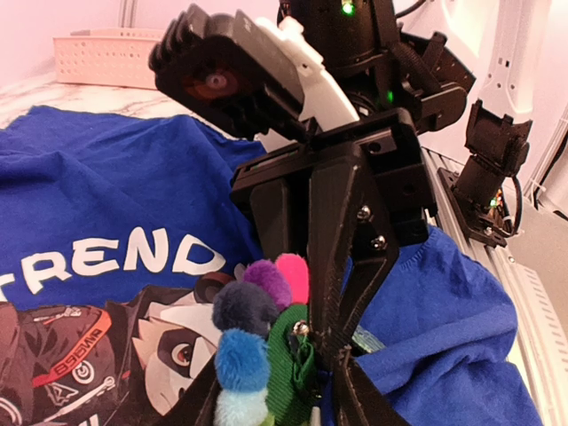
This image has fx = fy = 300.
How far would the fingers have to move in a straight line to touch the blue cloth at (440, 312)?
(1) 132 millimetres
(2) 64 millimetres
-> (1) 132 millimetres
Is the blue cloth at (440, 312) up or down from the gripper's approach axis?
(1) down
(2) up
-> (1) down
